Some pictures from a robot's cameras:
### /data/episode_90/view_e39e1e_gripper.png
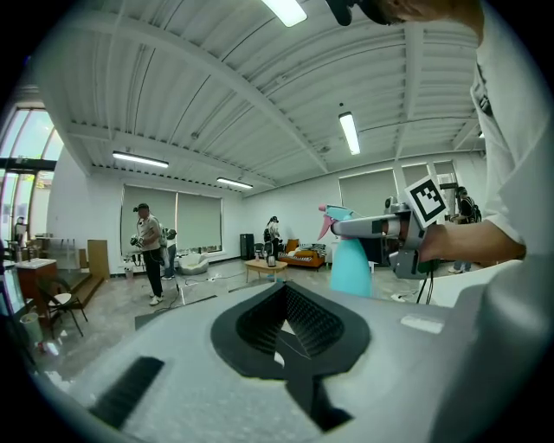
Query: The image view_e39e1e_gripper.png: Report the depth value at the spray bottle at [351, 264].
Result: 19 cm
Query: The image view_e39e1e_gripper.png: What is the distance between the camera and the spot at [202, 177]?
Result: 381 cm
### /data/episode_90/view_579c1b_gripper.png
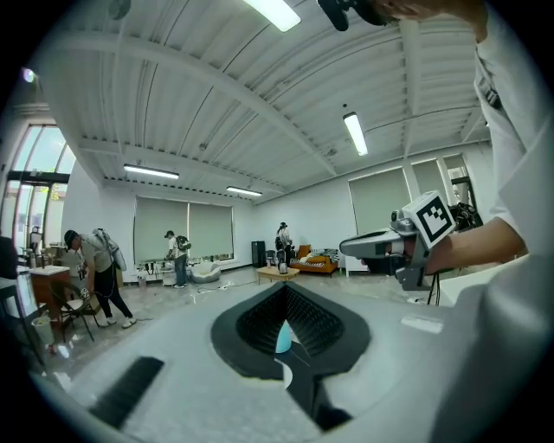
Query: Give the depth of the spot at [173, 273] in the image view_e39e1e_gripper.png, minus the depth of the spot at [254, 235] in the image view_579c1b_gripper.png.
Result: -300 cm
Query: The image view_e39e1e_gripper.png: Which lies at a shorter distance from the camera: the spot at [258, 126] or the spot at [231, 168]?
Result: The spot at [258, 126]
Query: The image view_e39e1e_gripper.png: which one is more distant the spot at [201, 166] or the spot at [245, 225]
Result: The spot at [245, 225]
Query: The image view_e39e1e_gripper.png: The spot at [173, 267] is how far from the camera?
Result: 272 cm
